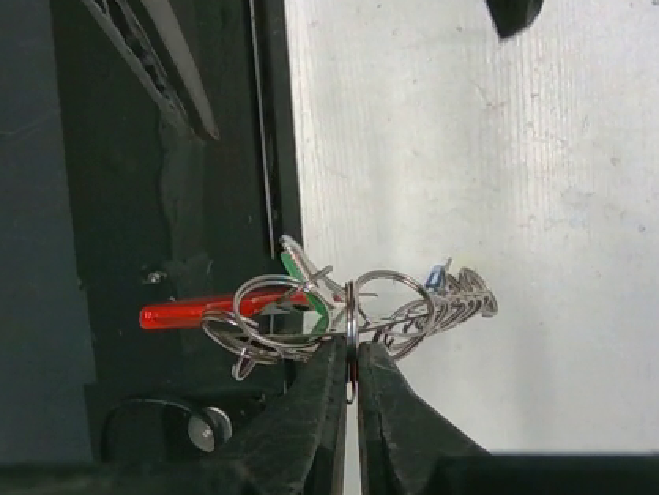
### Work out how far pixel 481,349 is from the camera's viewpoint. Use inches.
Roughly 15.0 in.

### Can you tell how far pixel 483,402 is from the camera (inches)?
Roughly 15.0 in.

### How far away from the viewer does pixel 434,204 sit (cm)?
Roughly 38.4 cm.

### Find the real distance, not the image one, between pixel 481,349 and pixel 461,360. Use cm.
Roughly 1.5 cm.

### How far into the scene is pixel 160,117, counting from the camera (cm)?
Roughly 41.6 cm.

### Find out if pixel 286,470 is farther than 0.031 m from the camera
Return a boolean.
True

